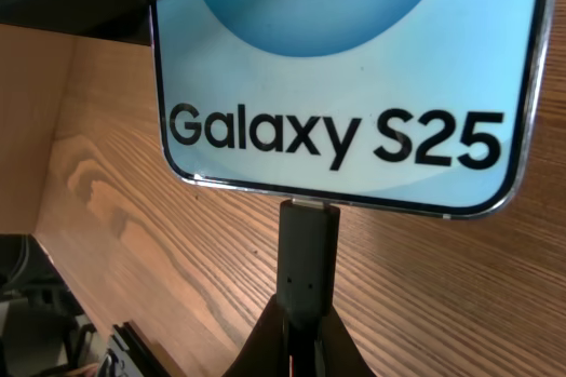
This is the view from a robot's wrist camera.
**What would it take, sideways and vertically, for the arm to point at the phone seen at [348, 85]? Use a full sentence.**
The horizontal and vertical correction to target the phone seen at [348, 85] is 0.8 centimeters right and 6.1 centimeters up.

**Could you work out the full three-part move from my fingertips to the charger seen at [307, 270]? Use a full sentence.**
Seen from the gripper's frame, the fingertips reach the charger seen at [307, 270] by moving 0.2 centimeters right, 2.3 centimeters up and 1.2 centimeters back.

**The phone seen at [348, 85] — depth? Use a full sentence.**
The phone seen at [348, 85] has a depth from the camera of 5.9 centimeters.

